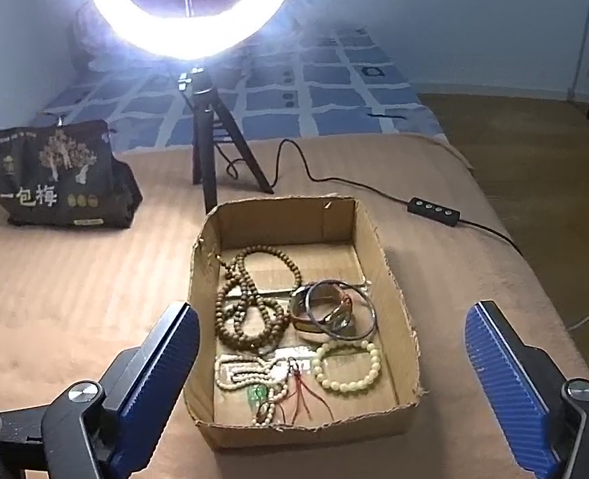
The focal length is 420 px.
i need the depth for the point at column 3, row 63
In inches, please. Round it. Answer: Roughly 30 in from the viewpoint.
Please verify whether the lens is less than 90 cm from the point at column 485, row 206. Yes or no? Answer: yes
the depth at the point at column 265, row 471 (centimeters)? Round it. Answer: Estimated at 29 cm.
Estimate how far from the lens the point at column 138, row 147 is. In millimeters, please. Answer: Estimated at 727 mm.
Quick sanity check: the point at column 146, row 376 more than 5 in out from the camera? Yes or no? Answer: no
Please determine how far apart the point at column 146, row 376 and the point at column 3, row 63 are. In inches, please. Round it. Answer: Around 42 in.
